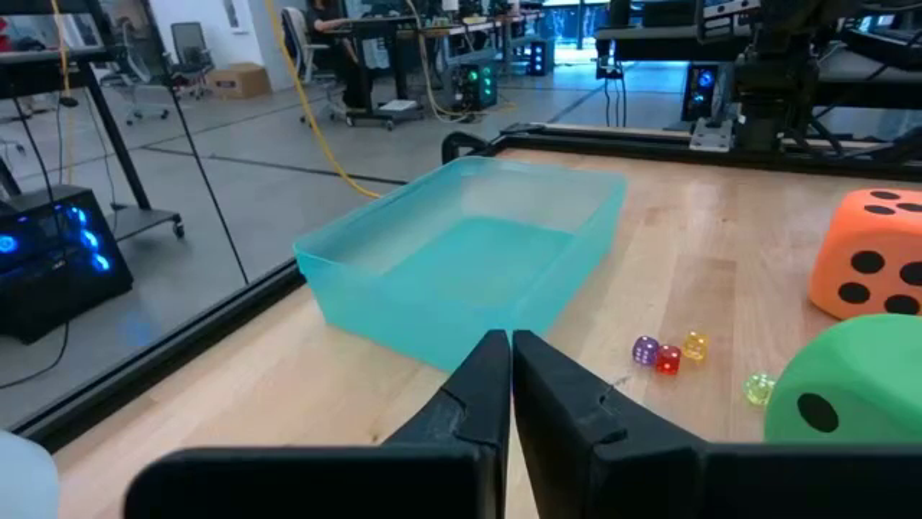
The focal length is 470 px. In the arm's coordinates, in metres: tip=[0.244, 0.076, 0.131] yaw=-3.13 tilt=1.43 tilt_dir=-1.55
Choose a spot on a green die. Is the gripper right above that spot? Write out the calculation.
Green die: pixel (846, 397)
Where the gripper would land: below the image
Error right in the image: about 0.141 m
Error up in the image: about 0.051 m
Image right, in the arm's axes = (cos(yaw), sin(yaw)) = (cos(-3.13), sin(-3.13)) = (-1.000, -0.012)
Image up, in the arm's axes = (-sin(yaw), cos(yaw)) = (0.012, -1.000)
Move = error right * image right + error up * image up = 0.141 * (-1.000, -0.012) + 0.051 * (0.012, -1.000) = (-0.140, -0.053) m
Target = tip + move = (0.244, 0.076) + (-0.140, -0.053) = (0.104, 0.023) m
Length of the move = sqrt((-0.140)^2 + (-0.053)^2) = 0.150 m
Lined up (within 0.02 m)? 0.150 >= 0.02, so no
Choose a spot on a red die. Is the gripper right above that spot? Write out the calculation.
Red die: pixel (670, 353)
Where the gripper would land: below the image
Error right in the image: about 0.116 m
Error up in the image: about 0.147 m
Image right, in the arm's axes = (cos(yaw), sin(yaw)) = (cos(-3.13), sin(-3.13)) = (-1.000, -0.012)
Image up, in the arm's axes = (-sin(yaw), cos(yaw)) = (0.012, -1.000)
Move = error right * image right + error up * image up = 0.116 * (-1.000, -0.012) + 0.147 * (0.012, -1.000) = (-0.114, -0.148) m
Target = tip + move = (0.244, 0.076) + (-0.114, -0.148) = (0.130, -0.072) m
Length of the move = sqrt((-0.114)^2 + (-0.148)^2) = 0.187 m
Lined up (within 0.02 m)? 0.187 >= 0.02, so no
